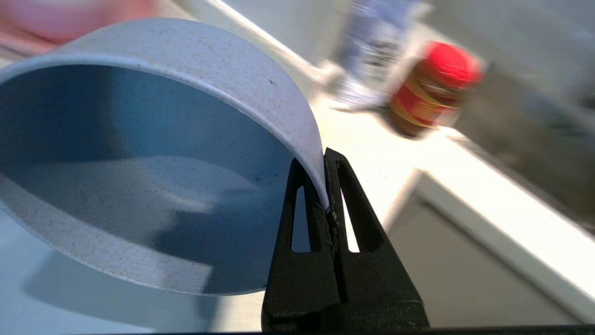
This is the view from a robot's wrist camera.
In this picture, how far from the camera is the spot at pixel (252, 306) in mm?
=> 248mm
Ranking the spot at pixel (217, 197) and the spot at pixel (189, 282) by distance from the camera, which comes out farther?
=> The spot at pixel (217, 197)
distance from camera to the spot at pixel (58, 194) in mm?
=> 143mm
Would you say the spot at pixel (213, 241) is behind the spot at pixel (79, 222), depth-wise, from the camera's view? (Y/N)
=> Y
